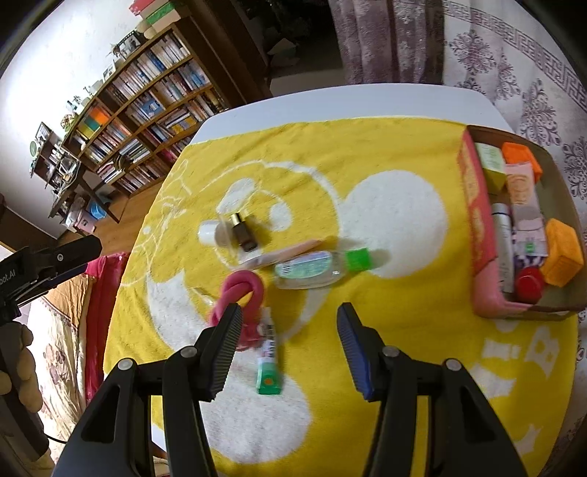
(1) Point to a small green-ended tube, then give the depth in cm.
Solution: [270, 361], 20.2 cm
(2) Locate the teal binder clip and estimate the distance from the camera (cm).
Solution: Not in view
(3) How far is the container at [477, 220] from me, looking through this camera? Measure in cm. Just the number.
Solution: 18.5
